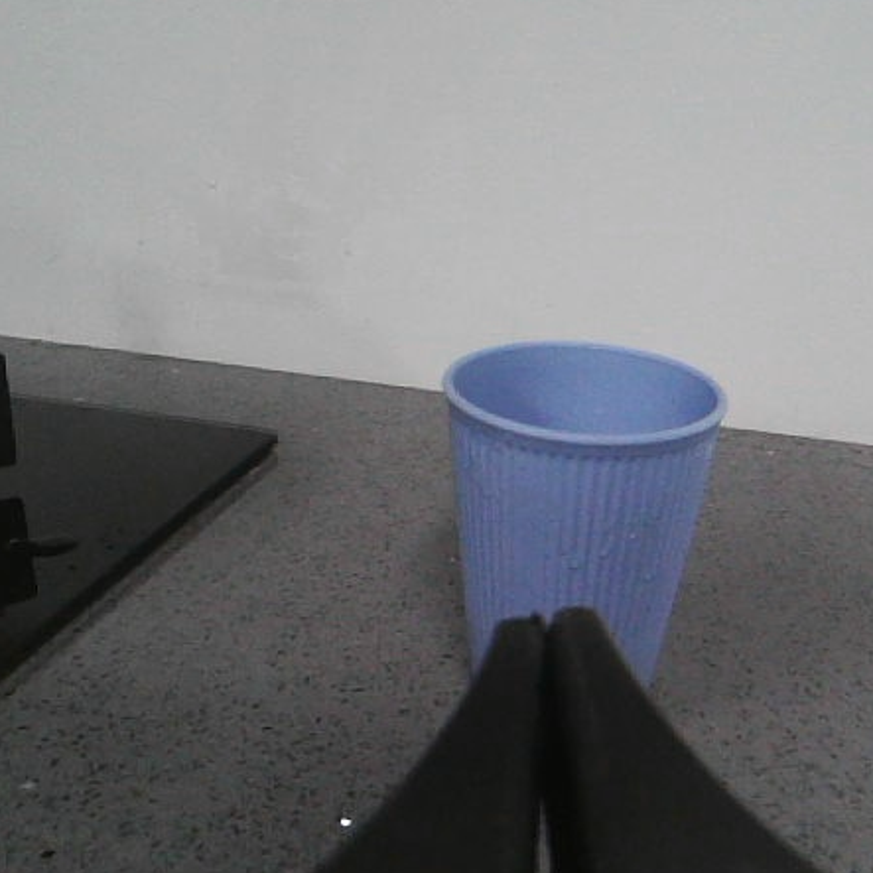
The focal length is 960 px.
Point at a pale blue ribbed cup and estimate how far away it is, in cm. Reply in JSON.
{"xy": [584, 491], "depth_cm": 24.6}
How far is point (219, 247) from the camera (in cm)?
57.5
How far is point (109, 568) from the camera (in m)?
0.355
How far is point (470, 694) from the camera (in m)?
0.092
